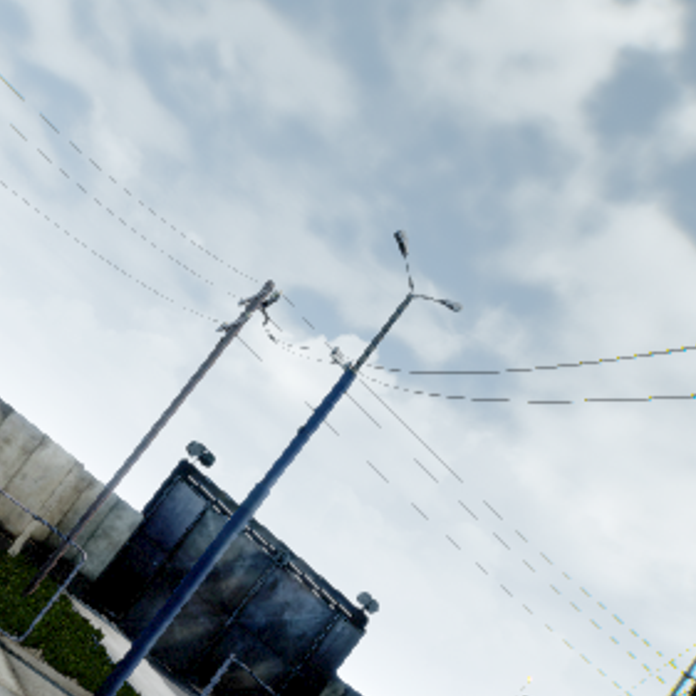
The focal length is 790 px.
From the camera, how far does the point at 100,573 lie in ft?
82.9

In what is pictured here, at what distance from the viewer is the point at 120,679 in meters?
12.7

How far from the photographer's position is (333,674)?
1228 inches

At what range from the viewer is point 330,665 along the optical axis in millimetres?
31100

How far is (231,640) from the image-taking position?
2853 centimetres

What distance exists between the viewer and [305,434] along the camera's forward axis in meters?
14.7

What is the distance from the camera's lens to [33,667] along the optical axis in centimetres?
1237
